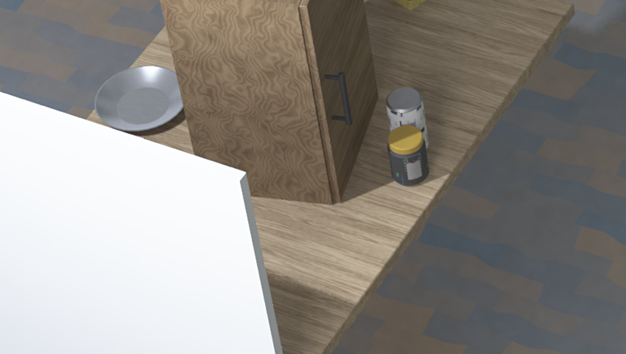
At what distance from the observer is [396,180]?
16.882ft

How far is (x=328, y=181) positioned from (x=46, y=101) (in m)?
1.739

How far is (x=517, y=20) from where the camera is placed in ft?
17.802

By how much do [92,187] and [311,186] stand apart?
0.588 meters

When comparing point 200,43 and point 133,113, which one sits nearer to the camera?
point 200,43

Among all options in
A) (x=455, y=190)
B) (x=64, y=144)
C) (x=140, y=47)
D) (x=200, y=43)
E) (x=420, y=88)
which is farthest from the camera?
(x=140, y=47)

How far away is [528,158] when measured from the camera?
635.7 centimetres

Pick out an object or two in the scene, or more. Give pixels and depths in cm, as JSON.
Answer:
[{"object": "jar", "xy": [407, 155], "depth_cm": 509.1}]

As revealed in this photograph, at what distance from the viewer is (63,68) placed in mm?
6769

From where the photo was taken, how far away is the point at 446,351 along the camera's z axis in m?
5.984

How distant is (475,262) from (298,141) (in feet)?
3.941

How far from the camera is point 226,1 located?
484.0 centimetres

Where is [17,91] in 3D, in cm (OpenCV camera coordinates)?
(-69.9, -20.3, 673.4)

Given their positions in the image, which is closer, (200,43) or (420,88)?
(200,43)

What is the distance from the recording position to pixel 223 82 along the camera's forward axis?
4984 millimetres

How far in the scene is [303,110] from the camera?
4982mm

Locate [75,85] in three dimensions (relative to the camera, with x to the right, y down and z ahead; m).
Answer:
(-0.560, -0.215, 6.721)

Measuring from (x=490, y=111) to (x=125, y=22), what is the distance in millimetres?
1799
